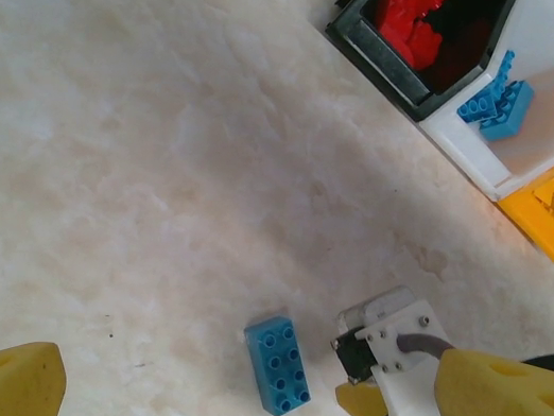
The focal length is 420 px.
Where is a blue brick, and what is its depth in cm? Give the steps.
Pixel: (272, 343)
Endpoints: (266, 321), (289, 410)
Apparent size = sqrt((289 - 266)**2 + (410 - 321)**2) = 92 px
Physical size ~ 6.6 cm
Distance = focal length * physical size / apparent size = 420 * 6.6 / 92 = 30.1 cm
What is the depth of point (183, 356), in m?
0.293
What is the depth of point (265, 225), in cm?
33.0
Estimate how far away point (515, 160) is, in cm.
41.0
